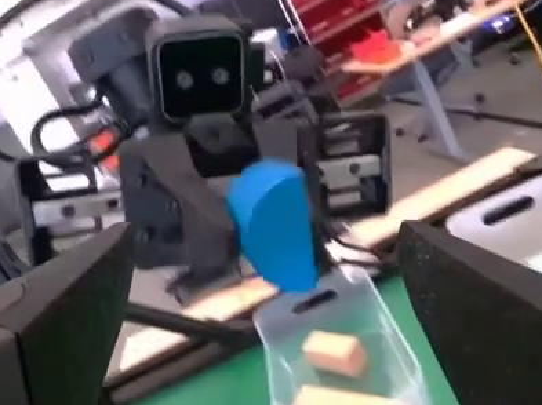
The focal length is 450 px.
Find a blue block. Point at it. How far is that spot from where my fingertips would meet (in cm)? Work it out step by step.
Where the fingertips would meet: pixel (264, 240), depth ≈ 10.9 cm
Blue block: pixel (266, 196), depth ≈ 13.2 cm
Forward = object depth − fingertip depth = 13.2 − 10.9 = 2.3 cm
Right of the fingertips ≈ 0.3 cm
Down from the fingertips ≈ -0.9 cm
Distance = √(forward² + right² + down²) = √(2.3² + 0.3² + (-0.9)²) = 2.5 cm
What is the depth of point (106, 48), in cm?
27.1
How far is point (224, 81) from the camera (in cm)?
23.0
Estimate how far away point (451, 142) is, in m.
2.52
